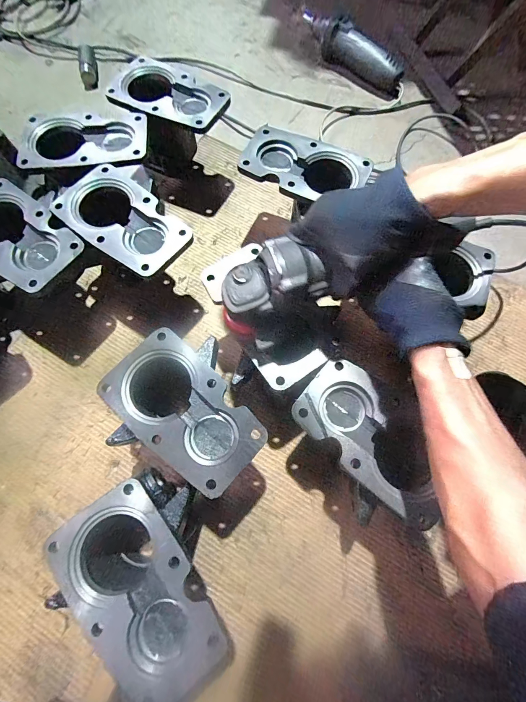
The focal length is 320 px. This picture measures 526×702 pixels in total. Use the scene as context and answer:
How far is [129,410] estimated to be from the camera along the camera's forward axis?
0.36 metres

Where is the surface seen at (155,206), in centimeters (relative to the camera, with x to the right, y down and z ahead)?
(-15.1, -20.3, 44.4)

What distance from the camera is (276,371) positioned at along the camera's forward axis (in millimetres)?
375

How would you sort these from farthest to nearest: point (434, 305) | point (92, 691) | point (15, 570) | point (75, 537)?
1. point (15, 570)
2. point (92, 691)
3. point (75, 537)
4. point (434, 305)

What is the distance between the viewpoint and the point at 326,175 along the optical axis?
0.47 metres

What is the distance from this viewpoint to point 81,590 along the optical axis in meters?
0.30

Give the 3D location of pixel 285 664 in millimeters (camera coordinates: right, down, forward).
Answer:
(29, 392, 394)

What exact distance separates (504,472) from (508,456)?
0.052ft

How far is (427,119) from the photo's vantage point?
66.3 cm

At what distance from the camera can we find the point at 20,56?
727 mm

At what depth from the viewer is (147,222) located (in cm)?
44.7

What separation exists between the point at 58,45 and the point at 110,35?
12.3cm

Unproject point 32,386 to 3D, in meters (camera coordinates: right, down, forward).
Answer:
(-0.357, 0.054, 0.488)

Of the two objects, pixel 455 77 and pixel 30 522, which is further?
pixel 455 77

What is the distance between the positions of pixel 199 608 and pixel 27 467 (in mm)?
324

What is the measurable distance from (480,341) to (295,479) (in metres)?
0.38

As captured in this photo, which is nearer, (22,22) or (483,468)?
(483,468)

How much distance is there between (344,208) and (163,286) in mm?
356

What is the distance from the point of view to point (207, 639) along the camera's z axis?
292 mm

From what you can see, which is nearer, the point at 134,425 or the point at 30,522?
the point at 134,425

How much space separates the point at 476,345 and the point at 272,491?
1.322 feet

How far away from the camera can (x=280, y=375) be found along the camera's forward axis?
0.37 m

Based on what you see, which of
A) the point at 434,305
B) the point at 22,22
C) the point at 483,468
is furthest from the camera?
the point at 22,22
